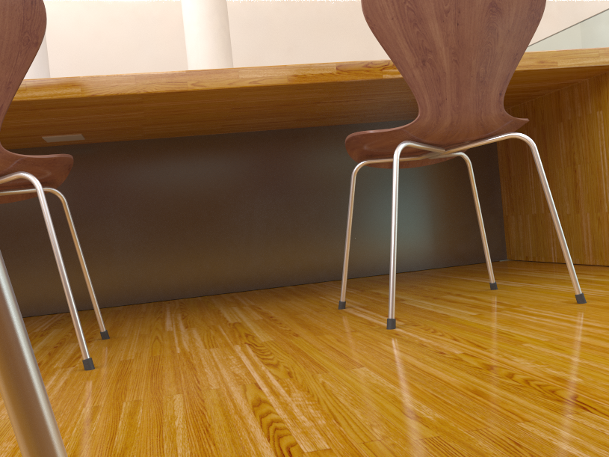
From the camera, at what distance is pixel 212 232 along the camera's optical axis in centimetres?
231

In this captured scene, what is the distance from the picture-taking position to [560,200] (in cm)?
217

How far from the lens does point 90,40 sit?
298 inches

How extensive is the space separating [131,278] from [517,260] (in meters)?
1.41

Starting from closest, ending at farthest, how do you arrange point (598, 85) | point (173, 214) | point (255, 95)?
point (255, 95), point (598, 85), point (173, 214)

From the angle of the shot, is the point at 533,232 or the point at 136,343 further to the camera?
the point at 533,232

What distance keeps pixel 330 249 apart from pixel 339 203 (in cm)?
17

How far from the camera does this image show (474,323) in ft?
4.08

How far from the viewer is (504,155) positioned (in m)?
2.49

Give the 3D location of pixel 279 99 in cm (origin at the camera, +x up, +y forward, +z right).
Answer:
(35, 180, -7)

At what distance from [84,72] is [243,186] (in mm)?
5932

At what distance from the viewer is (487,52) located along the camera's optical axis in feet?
4.39

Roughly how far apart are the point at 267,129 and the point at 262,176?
17 centimetres

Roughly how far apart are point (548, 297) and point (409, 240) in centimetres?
99

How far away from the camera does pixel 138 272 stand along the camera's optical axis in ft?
7.39

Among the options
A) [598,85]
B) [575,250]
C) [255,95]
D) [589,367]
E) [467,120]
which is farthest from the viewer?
[575,250]

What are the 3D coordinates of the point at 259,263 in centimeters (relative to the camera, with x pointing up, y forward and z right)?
(-12, 234, -16)

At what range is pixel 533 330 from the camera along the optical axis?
1.12 m

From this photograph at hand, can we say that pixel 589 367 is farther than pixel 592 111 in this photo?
No

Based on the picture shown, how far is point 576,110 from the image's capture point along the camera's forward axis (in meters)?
2.05

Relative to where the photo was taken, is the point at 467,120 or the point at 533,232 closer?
the point at 467,120

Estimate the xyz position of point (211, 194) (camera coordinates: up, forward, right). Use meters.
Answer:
(0.12, 2.31, -0.32)

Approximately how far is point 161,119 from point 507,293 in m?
1.06
